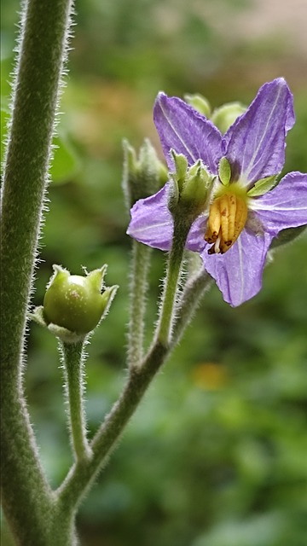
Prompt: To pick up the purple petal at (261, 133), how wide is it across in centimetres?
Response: approximately 0.7 cm

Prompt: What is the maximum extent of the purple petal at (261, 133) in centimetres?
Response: approximately 1.3 cm

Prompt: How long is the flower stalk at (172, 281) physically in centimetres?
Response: approximately 1.5 cm

